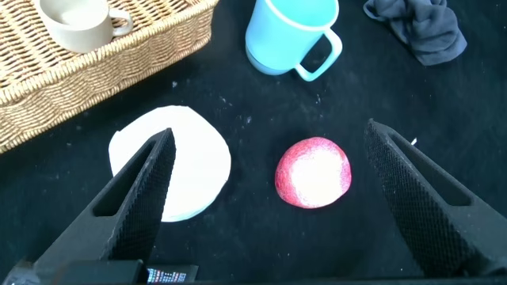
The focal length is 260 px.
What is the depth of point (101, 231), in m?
0.066
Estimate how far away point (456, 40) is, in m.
0.375
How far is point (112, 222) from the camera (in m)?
0.069
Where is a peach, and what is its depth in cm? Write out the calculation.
Location: (314, 172)
Edge pixels: (275, 172), (351, 172)
Size in the image = 351 − 275 = 76 px
Physical size ≈ 7.1 cm
Depth = focal length × physical size / size in the image = 260 × 7.1 / 76 = 24.3 cm
